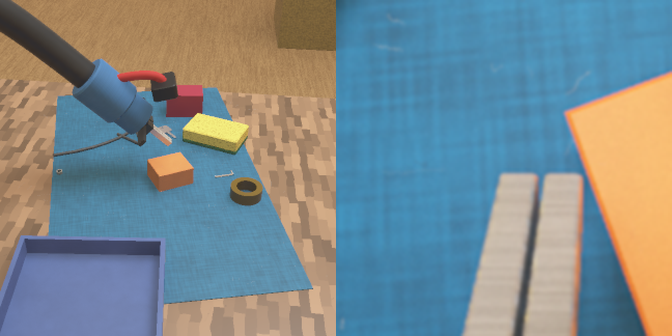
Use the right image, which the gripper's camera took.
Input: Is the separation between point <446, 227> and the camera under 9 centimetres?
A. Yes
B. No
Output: B. No
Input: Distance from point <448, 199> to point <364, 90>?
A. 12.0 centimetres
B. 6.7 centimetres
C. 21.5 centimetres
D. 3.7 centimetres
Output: D. 3.7 centimetres
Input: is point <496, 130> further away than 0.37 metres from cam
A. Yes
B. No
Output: B. No
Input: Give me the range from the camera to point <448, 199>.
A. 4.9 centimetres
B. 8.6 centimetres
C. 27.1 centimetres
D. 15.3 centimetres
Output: D. 15.3 centimetres
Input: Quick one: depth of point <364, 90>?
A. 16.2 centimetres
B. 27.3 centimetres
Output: A. 16.2 centimetres
